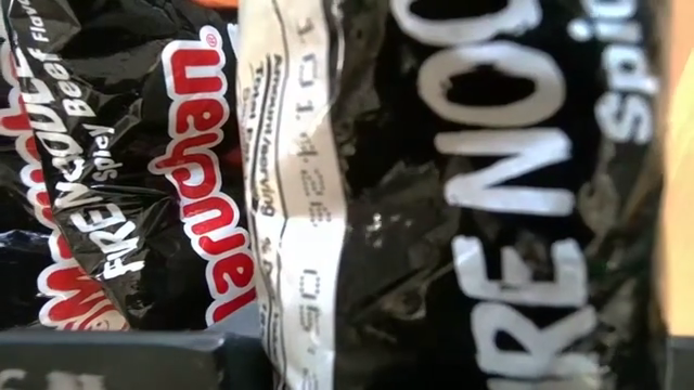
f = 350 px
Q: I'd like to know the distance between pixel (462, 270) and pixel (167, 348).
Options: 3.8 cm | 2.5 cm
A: 3.8 cm
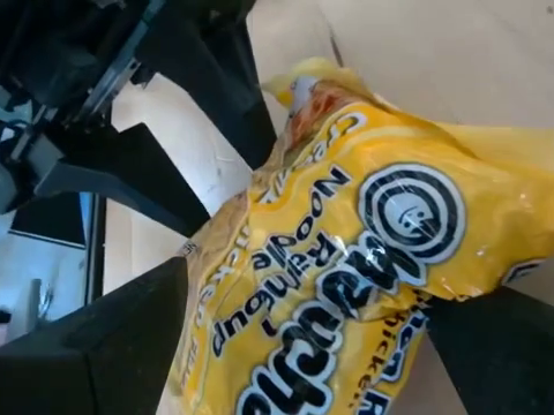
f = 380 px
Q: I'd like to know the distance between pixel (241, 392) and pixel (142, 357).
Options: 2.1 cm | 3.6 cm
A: 3.6 cm
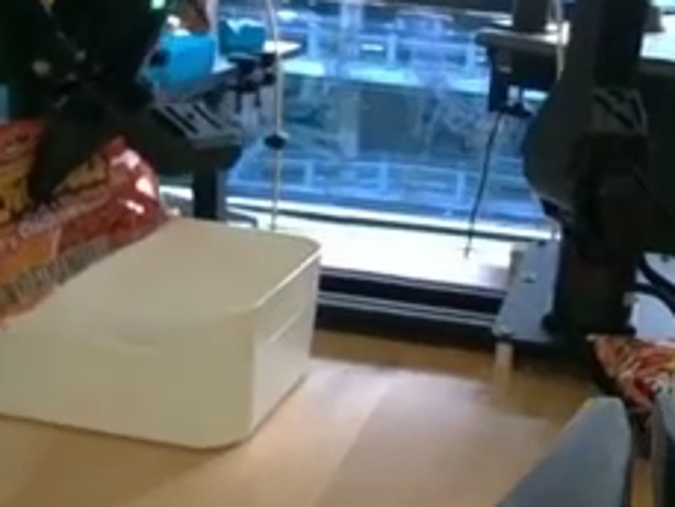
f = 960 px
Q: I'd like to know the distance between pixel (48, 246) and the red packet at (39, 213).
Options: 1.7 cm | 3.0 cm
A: 1.7 cm
